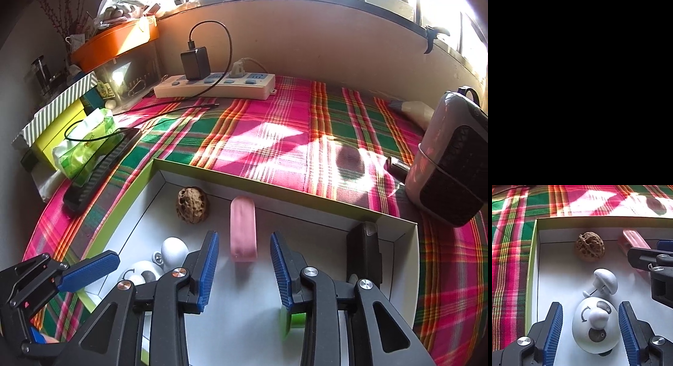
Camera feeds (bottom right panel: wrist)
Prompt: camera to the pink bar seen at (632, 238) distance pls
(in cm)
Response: 17.9

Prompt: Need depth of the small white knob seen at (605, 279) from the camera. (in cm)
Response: 14.4

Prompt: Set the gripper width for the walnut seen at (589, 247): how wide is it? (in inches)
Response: 1.1

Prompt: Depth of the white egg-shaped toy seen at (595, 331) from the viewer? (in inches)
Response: 4.6

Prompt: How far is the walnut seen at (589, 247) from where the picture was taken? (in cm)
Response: 16.8

